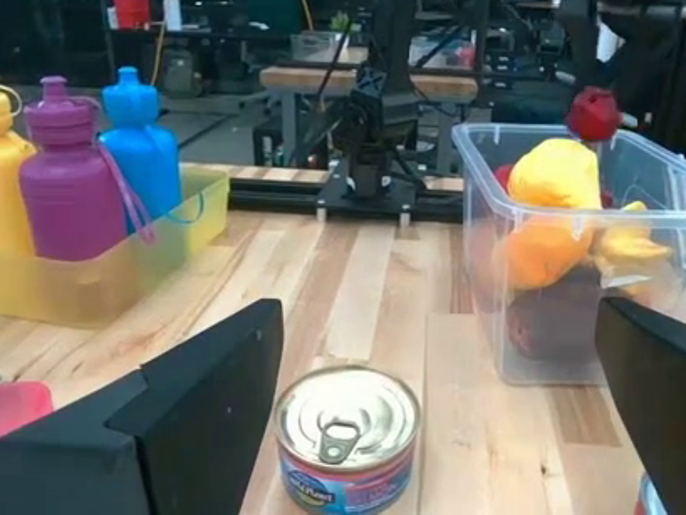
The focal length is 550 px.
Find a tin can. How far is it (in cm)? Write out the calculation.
Pixel: (346, 435)
Opposite edges: (279, 438), (416, 438)
Size in pixels = 416 - 279 = 137 px
Physical size ≈ 7.8 cm
Depth = focal length × physical size / size in pixels = 550 × 7.8 / 137 = 31.3 cm
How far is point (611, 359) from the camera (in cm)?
10.1
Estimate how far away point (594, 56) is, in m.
0.439
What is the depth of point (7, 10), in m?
4.695
